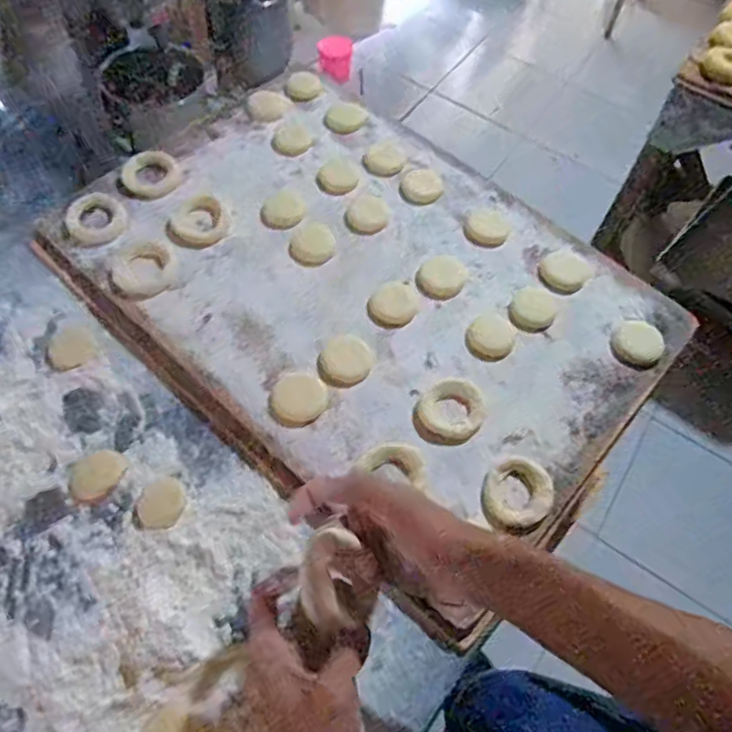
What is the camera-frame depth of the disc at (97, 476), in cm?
52.7
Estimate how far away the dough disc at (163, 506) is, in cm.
52.0
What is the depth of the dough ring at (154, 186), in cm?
67.9
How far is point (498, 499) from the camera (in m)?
0.515
